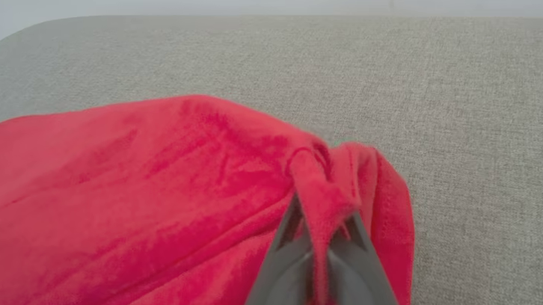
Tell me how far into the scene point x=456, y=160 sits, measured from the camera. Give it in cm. Roughly 16.9 cm
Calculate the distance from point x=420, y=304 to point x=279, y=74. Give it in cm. Roughly 17.2 cm
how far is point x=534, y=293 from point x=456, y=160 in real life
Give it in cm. Roughly 6.9 cm
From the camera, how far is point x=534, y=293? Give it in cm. Roughly 12.1 cm
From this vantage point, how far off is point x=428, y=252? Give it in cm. Roughly 14.1 cm
